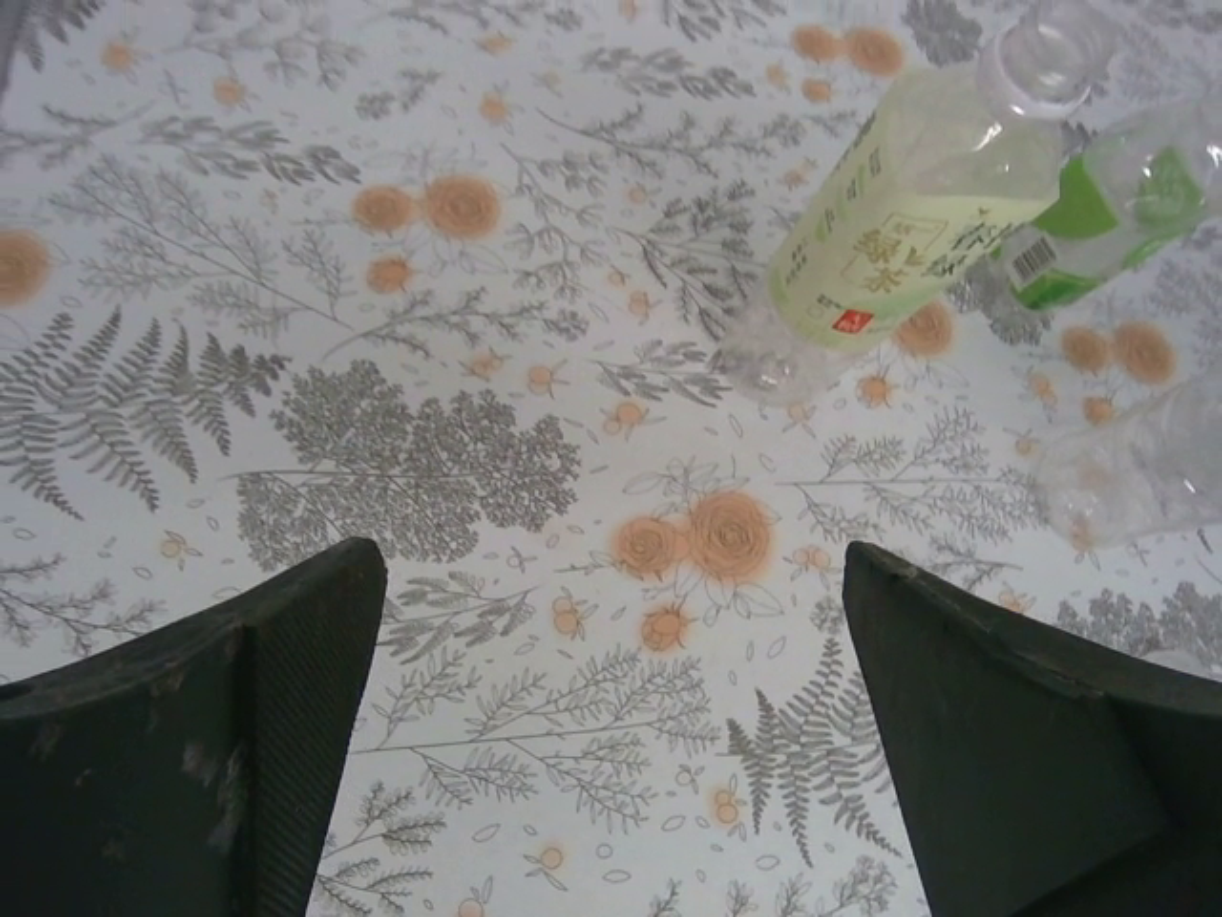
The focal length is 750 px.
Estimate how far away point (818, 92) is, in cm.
46.1
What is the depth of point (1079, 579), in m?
0.392
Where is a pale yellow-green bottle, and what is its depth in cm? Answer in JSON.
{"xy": [951, 163], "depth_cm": 22.7}
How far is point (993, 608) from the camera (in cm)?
10.3
